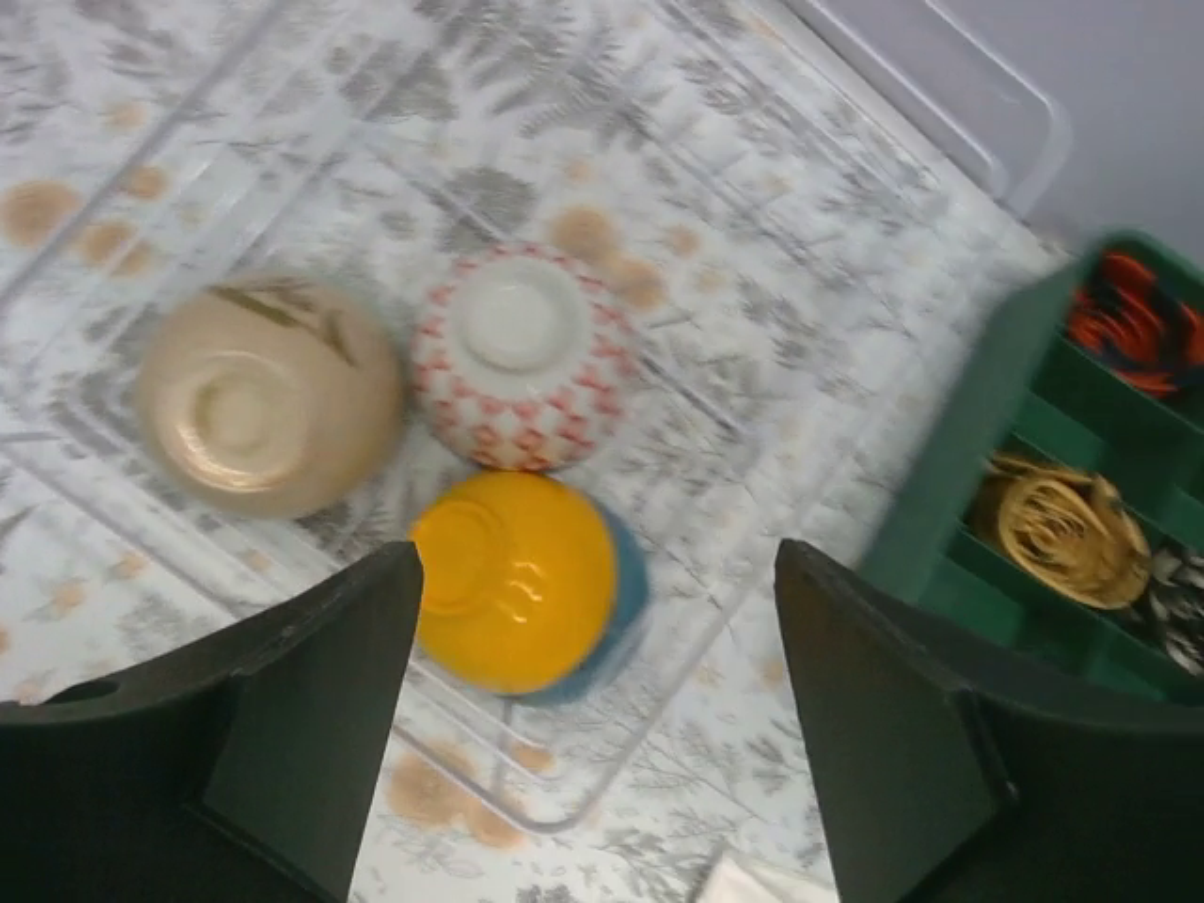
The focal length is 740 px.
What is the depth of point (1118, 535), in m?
0.39
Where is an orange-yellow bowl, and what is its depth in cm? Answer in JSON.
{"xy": [512, 574], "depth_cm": 32.6}
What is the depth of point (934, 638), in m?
0.09
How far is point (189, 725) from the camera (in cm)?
6.7
